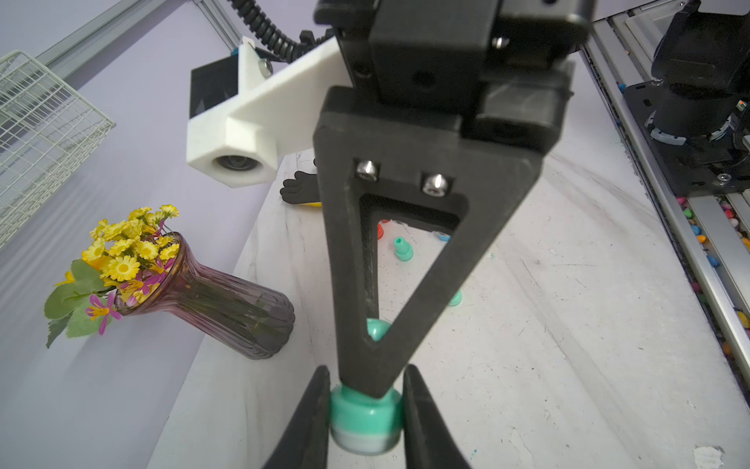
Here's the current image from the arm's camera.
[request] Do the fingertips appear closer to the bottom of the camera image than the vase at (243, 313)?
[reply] Yes.
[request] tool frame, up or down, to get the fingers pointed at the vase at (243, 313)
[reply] Down.
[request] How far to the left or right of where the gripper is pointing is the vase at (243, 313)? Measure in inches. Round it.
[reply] Left: 7in.
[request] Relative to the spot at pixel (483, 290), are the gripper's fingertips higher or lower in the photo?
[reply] Lower.
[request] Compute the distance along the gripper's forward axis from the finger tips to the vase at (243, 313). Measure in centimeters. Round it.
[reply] ~22cm.
